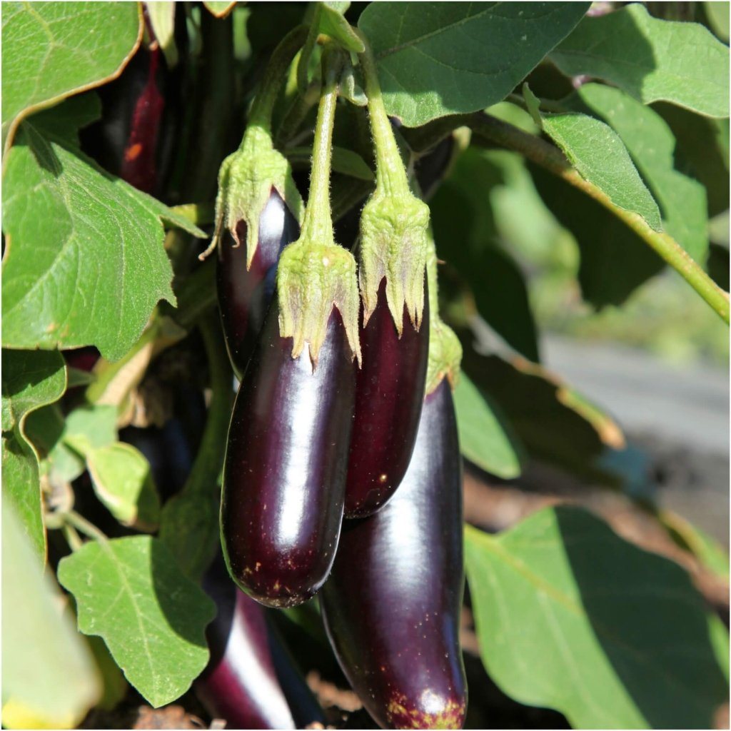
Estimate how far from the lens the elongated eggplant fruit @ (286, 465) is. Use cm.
52.0

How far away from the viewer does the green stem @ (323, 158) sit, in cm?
53.2

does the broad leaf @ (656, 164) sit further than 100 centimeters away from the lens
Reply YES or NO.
NO

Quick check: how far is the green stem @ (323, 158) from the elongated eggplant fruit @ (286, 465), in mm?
115

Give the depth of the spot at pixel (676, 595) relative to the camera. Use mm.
847

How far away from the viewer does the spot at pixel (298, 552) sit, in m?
0.525

